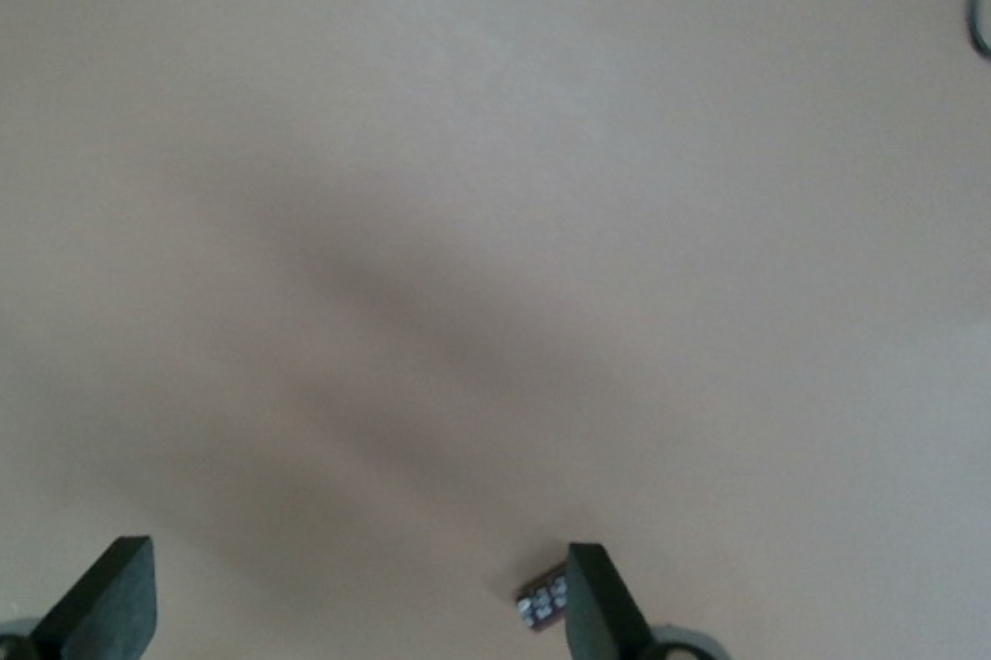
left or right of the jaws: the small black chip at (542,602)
The answer is right.
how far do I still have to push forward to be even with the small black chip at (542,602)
Estimated 31.9 cm.
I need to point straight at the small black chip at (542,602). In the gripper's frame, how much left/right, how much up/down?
Go 10.7 cm right and 19.4 cm down.
